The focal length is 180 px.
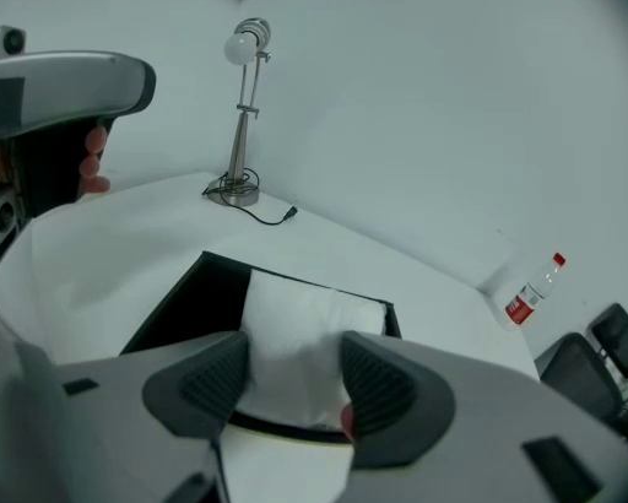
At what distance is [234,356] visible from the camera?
0.081 meters

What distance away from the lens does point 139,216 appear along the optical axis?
305 mm

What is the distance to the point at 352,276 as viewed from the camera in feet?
1.201

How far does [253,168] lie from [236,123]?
0.623 ft

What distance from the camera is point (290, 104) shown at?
448mm

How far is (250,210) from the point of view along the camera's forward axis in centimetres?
46.5

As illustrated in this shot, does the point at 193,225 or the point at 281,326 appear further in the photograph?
the point at 193,225

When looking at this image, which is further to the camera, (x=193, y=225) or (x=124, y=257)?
(x=193, y=225)

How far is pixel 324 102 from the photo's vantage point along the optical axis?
1.366ft

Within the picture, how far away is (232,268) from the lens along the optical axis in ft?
0.548

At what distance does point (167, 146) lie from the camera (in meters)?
0.445

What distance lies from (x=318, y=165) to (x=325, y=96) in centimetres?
19.3

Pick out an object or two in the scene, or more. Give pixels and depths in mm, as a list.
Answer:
- tissues (285,315): 103 mm
- black box (179,303): 135 mm

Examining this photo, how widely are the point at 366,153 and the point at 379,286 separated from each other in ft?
1.086

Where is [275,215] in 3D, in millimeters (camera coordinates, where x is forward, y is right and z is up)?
(476, -102, 96)

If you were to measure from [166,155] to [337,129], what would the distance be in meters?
0.561

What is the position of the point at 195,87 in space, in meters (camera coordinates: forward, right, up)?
(0.409, -0.381, 0.550)

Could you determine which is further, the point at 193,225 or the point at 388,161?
the point at 388,161
